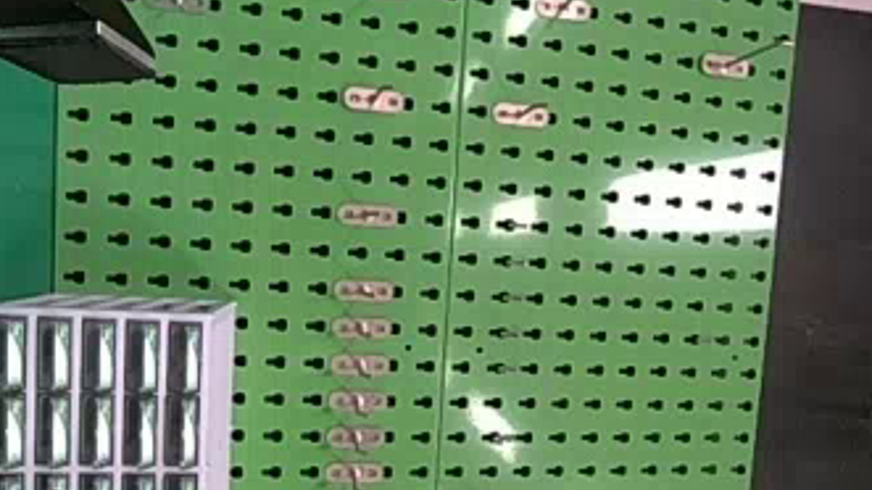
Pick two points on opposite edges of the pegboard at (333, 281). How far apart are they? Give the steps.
Actual size ≈ 98.2 cm
Edge pixels: (59, 281), (767, 281)
Size in pixels = 767 - 59 = 708 px
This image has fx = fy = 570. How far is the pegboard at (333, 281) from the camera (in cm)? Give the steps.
Distance from the camera = focal length × actual size / size in pixels = 570 × 98.2 / 708 = 79.1 cm
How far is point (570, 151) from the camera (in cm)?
78.5
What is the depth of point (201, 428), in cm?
58.9
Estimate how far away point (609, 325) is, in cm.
81.6
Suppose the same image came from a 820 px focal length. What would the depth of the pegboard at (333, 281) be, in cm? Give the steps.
Distance from the camera = focal length × actual size / size in pixels = 820 × 98.2 / 708 = 113.7 cm
